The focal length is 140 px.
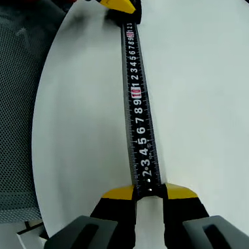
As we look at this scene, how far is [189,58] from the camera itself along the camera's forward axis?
14.9cm

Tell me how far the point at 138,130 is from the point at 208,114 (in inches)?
3.03

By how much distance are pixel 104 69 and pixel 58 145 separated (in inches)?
4.33

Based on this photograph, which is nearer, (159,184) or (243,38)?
(159,184)

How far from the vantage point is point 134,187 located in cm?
10.2

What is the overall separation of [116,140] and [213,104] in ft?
0.372

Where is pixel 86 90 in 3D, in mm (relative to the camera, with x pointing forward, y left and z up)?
(164, 48, 42)

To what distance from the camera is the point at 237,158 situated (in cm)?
10.9

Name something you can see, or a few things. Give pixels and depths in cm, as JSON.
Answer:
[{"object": "case", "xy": [137, 6], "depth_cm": 14.8}, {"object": "blade", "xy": [139, 110], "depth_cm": 13.2}]

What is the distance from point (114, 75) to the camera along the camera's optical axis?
0.161m

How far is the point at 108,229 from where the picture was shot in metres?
0.053

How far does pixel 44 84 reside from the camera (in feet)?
0.609

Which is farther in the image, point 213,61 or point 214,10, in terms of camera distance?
point 214,10

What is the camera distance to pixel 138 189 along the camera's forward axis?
4.35 inches

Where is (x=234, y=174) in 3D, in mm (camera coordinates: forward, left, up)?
(106, -113, -55)

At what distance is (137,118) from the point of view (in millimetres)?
130

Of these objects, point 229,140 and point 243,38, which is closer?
point 229,140

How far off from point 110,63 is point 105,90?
4.0cm
